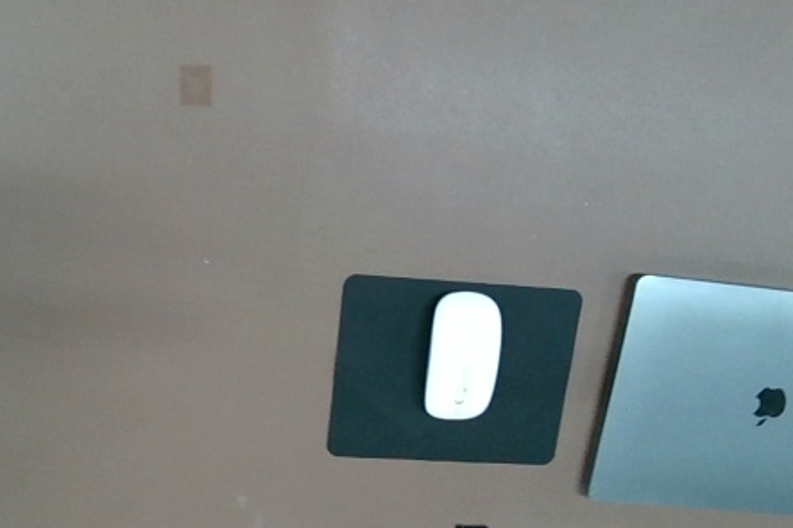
Question: The white mouse is the target. Which way does the laptop have to move in the image to reach it, right or left?
Answer: Left.

Question: In image coordinates, must the laptop move up or down to reach the white mouse?
Answer: Up.

Question: Do you think the white mouse is too wide for the gripper fingers if they open to 5in? Write 1 for yes and 0 for no.
Answer: 0

